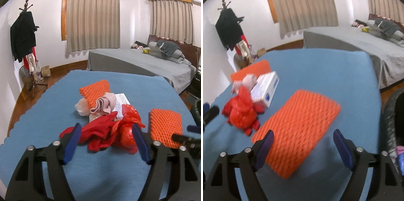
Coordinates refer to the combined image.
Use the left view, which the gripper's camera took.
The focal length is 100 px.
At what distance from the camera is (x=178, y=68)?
3.029 feet

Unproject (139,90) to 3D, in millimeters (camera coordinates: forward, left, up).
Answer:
(349, -153, 38)

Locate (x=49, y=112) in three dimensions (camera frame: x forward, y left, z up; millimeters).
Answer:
(272, 163, -36)

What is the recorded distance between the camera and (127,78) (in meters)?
0.441

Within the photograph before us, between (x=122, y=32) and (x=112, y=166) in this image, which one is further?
(x=122, y=32)

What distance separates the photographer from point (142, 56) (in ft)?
4.327

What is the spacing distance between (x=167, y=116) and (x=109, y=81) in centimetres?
28.5

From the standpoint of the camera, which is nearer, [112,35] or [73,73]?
[73,73]

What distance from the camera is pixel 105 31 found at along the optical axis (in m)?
2.107

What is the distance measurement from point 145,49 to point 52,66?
7.448 ft

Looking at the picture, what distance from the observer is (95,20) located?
71.22 inches

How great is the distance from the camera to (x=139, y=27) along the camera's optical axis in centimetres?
248.3

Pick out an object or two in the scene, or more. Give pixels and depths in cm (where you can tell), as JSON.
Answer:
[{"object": "grey bed", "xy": [145, 66], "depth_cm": 86.7}, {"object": "coat rack", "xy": [26, 5]}, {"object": "pink cloth", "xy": [104, 103], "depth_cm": 19.1}, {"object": "red cloth", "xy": [97, 134], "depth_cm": 15.6}, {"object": "red plastic bag", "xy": [127, 125], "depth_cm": 15.5}]

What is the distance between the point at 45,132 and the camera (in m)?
0.207

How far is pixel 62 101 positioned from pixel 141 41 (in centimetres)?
357.5

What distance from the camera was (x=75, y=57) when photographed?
7.333 ft

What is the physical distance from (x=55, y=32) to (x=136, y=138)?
8.240ft
